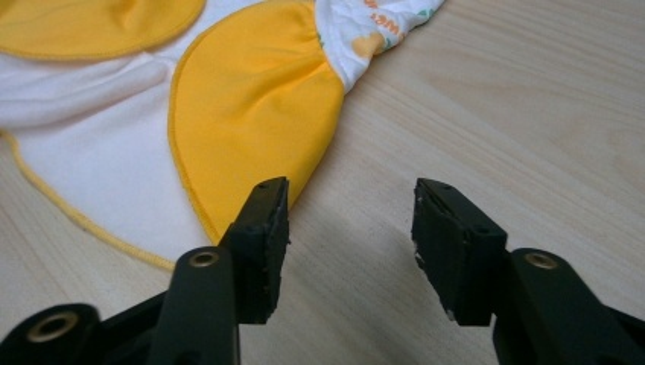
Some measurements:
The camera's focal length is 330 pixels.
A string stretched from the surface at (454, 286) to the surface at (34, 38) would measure 22.9 centimetres.
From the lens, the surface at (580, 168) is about 12.6 centimetres away.
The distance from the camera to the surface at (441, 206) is 8.0 centimetres.
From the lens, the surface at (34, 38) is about 17.3 centimetres away.
